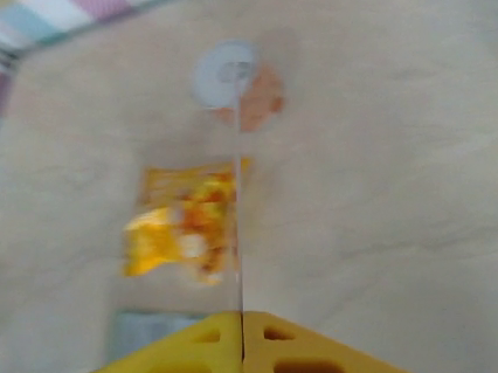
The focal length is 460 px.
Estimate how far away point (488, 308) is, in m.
0.311
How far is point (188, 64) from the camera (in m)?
0.574
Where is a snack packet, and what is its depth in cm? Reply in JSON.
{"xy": [185, 221], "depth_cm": 40.6}
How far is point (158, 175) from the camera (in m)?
0.476
